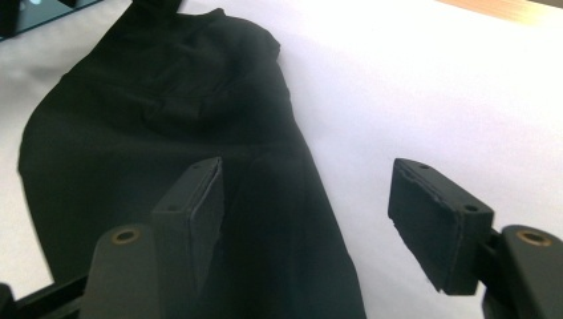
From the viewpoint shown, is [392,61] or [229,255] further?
[392,61]

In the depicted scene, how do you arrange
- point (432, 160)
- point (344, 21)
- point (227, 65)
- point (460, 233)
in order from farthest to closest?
1. point (344, 21)
2. point (227, 65)
3. point (432, 160)
4. point (460, 233)

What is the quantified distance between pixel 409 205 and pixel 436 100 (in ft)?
0.486

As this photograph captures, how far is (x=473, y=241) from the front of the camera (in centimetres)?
6.7

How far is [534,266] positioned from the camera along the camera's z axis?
0.055 metres

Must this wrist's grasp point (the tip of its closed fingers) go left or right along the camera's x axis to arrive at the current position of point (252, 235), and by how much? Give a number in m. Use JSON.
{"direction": "left", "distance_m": 0.022}

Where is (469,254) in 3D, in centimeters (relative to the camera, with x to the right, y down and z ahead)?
(4.5, 2.3, 6.8)

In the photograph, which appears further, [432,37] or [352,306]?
[432,37]

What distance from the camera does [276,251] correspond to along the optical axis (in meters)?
0.129

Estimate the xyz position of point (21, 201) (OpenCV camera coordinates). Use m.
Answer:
(-0.158, 0.026, 0.175)

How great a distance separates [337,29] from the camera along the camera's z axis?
26.7 cm

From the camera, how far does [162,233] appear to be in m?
0.063

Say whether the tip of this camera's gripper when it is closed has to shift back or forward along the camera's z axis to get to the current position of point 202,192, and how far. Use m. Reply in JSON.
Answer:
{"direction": "back", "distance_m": 0.036}

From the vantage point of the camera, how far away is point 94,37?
28.3 centimetres

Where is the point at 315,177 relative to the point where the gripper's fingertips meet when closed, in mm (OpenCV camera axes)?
(11, 4, 54)

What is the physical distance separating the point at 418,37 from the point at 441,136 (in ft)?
0.376

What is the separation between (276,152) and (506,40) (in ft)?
0.740

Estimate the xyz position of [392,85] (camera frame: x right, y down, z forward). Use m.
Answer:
(0.084, -0.055, 0.217)

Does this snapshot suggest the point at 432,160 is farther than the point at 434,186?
Yes

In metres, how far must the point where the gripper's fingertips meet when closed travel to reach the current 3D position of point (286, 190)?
0.046

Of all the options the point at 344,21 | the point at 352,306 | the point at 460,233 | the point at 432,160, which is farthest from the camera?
the point at 344,21

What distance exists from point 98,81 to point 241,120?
12.3 centimetres

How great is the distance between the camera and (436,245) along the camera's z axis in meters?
0.075

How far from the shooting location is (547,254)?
0.058 metres

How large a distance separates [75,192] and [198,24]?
0.552ft

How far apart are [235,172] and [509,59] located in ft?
0.759

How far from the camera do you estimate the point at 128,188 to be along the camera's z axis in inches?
6.71
